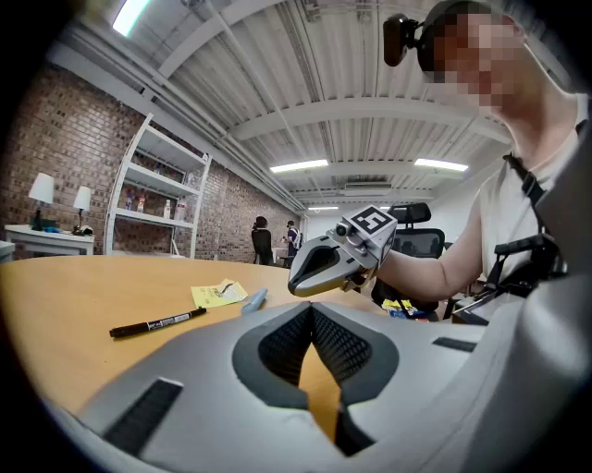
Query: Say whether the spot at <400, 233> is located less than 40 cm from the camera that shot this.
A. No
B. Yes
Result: A
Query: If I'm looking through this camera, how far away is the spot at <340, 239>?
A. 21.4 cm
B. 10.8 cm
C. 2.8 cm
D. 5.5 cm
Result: A
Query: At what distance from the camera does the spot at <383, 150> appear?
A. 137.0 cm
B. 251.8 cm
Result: B
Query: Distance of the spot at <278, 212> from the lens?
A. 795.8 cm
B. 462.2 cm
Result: B
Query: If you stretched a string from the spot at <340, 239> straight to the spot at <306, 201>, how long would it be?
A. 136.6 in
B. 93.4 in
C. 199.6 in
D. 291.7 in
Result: C
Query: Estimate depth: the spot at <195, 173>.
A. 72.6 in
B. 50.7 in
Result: A
